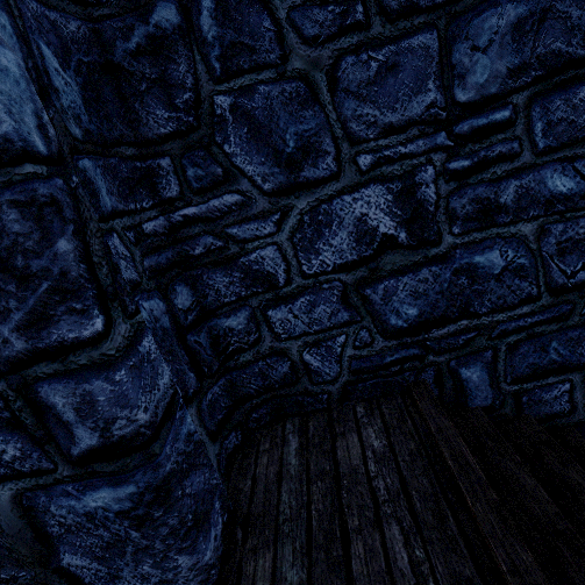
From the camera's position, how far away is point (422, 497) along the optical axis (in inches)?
80.9

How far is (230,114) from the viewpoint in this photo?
2.56m

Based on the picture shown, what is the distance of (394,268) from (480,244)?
642mm

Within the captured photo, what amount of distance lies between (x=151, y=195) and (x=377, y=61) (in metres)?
1.77

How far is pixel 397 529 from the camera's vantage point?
1927 mm

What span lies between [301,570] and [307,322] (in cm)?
159

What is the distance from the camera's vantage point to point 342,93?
98.4 inches

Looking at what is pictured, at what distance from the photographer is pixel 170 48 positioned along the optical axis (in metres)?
2.45

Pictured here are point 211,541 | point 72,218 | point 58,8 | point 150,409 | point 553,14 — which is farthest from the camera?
point 553,14

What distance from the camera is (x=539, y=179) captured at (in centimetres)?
263

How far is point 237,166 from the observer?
2658mm

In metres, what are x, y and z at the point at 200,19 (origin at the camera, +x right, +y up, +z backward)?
(-0.61, 1.80, -2.39)

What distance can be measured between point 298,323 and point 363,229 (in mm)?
896

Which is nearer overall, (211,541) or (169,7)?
(211,541)

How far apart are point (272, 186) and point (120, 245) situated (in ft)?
3.71

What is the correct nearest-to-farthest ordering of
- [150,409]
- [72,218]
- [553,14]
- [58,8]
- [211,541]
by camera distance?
[72,218] → [150,409] → [211,541] → [58,8] → [553,14]

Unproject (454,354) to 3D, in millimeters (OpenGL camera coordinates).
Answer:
(1299, -491, -3037)

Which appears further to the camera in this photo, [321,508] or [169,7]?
[169,7]

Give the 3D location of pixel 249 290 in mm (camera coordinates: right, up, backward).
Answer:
(-342, 24, -2928)

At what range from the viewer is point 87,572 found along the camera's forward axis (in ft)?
5.35

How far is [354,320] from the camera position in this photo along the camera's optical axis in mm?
2978

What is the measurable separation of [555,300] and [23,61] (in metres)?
3.69

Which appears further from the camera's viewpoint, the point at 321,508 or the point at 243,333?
the point at 243,333
